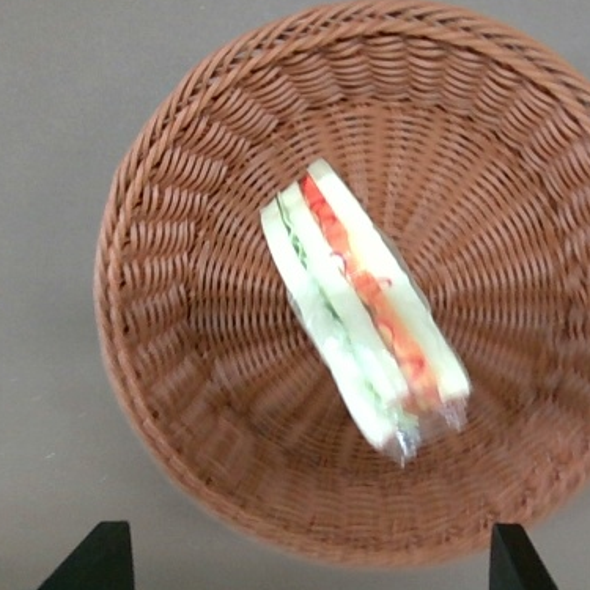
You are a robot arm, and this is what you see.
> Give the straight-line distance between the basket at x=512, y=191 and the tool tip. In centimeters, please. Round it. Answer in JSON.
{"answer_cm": 24}
